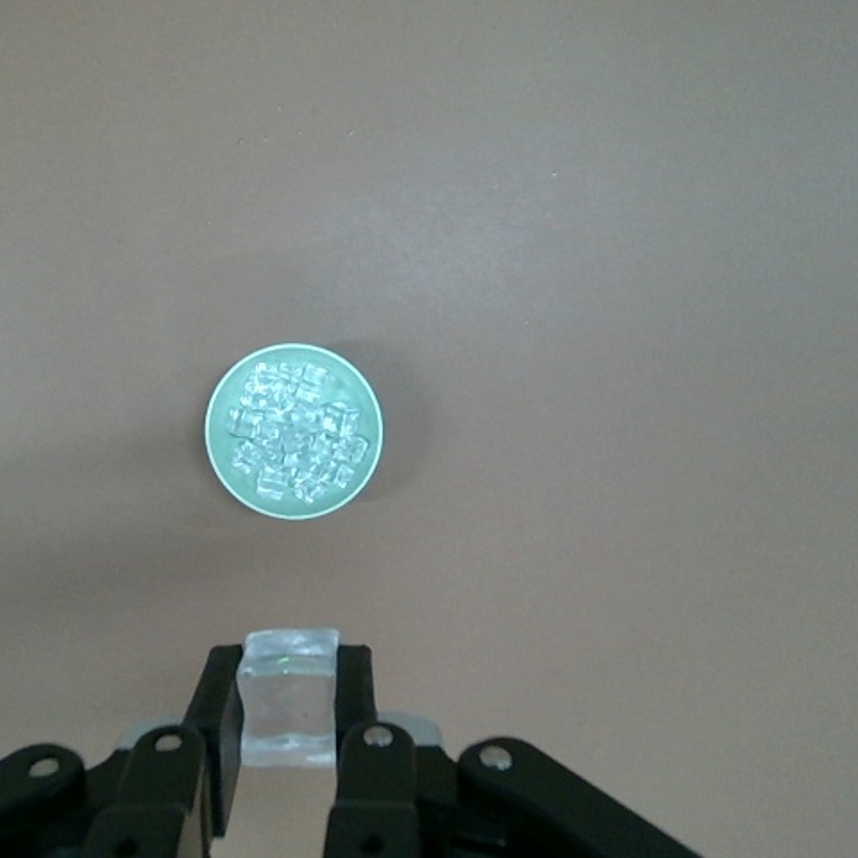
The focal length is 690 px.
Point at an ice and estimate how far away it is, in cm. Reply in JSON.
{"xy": [285, 678], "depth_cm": 14.1}
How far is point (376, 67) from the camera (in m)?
0.53
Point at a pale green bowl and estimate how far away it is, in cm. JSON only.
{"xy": [349, 385], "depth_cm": 54.3}
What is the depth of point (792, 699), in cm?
60.5
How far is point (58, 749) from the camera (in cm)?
11.3
